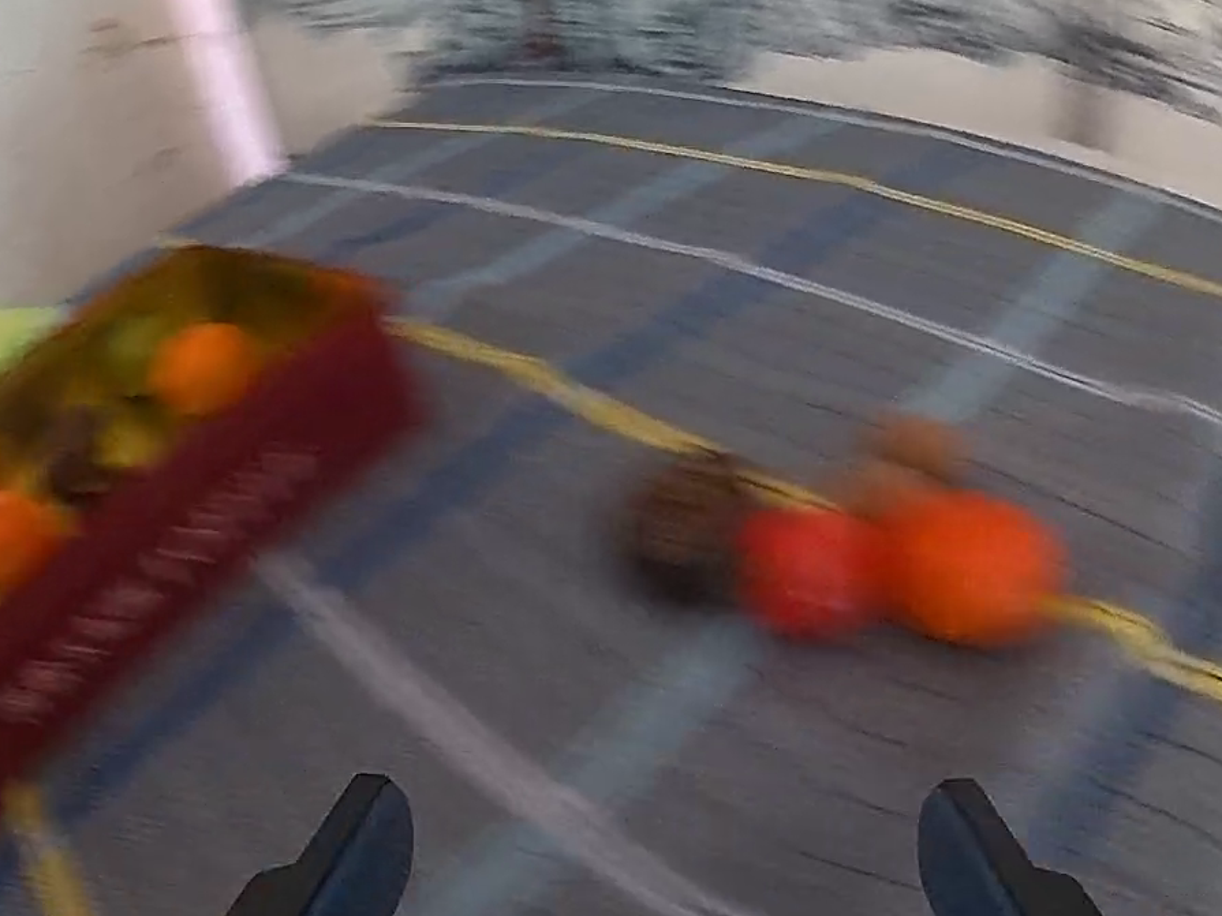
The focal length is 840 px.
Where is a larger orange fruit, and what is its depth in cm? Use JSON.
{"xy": [971, 569], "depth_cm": 17.5}
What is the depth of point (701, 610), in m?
0.209
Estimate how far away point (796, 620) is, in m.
0.185
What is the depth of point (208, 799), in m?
0.184
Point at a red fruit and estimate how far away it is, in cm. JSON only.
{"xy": [804, 564], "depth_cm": 18.4}
